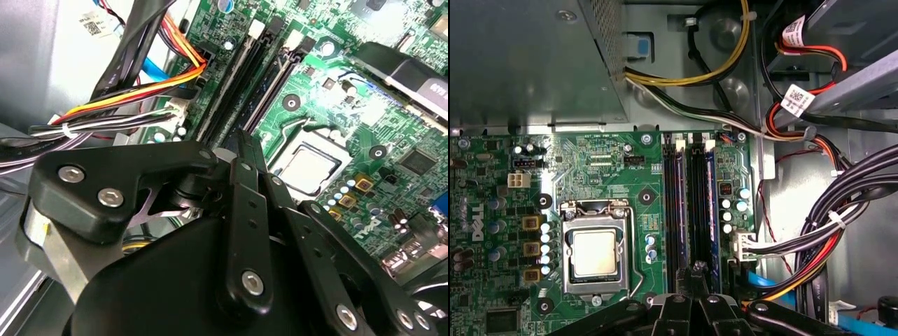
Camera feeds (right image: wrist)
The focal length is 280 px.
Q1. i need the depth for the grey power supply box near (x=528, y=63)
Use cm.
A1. Approx. 11.1 cm.

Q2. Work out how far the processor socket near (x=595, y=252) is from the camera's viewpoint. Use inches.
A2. Approx. 7.7 in.

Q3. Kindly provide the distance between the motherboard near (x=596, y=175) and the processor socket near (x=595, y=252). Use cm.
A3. Approx. 5.5 cm.

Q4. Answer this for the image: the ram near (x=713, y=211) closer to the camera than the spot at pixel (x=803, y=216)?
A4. Yes.

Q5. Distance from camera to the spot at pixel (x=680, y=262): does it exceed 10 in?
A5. No.

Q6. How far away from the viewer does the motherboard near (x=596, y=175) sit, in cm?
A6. Approx. 20.6 cm.

